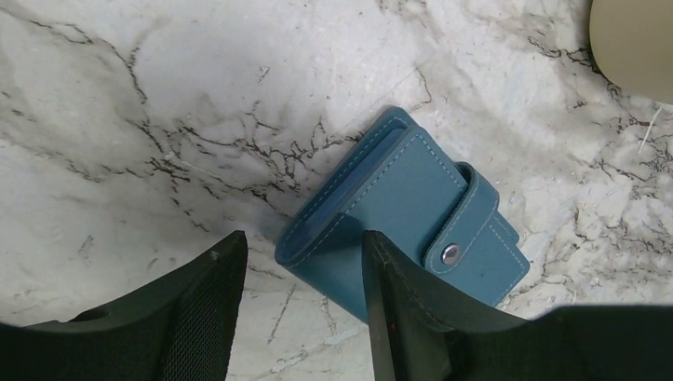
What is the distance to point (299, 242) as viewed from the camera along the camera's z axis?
152 millimetres

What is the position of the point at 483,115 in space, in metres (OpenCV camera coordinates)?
(0.064, -0.032, 0.177)

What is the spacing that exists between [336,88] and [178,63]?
0.055 m

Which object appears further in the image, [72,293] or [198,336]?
[72,293]

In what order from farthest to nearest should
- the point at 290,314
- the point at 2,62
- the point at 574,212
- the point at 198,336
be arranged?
the point at 574,212 → the point at 290,314 → the point at 2,62 → the point at 198,336

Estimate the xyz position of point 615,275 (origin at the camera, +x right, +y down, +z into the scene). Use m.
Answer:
(0.176, 0.053, 0.258)

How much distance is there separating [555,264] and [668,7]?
0.457ft

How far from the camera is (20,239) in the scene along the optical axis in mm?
130

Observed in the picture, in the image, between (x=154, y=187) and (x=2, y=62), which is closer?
(x=2, y=62)

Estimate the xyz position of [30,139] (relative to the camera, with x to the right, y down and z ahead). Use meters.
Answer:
(-0.095, -0.016, 0.121)

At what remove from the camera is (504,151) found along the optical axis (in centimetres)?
18.9

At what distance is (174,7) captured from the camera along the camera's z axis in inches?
4.79

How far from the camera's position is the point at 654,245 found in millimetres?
261

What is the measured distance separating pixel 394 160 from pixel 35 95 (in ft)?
0.386

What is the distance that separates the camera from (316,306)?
0.184m

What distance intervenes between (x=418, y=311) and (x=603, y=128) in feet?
0.610

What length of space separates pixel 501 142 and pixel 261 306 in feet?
0.427

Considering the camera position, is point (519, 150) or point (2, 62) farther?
point (519, 150)

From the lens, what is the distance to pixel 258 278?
6.59 inches

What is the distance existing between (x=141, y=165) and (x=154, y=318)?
0.265 feet

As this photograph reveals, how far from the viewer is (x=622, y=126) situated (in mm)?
210

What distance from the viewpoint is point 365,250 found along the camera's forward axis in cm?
13.5

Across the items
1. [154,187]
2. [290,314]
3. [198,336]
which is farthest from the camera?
[290,314]
